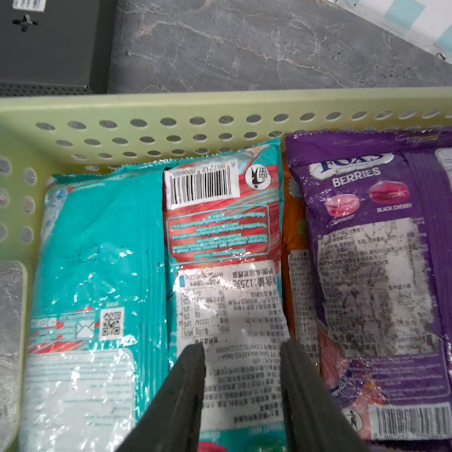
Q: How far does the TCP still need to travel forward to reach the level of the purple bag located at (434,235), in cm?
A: about 4.5 centimeters
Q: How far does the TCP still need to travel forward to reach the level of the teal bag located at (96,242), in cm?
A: about 4.0 centimeters
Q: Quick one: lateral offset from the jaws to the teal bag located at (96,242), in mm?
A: 70 millimeters left
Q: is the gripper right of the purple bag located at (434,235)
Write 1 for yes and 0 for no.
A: 0
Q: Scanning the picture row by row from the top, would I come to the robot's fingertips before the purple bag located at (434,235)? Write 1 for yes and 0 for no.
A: 0
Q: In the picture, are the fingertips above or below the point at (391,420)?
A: above
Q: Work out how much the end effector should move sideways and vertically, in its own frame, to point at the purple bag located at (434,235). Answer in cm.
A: 9.3 centimeters right, then 2.6 centimeters up
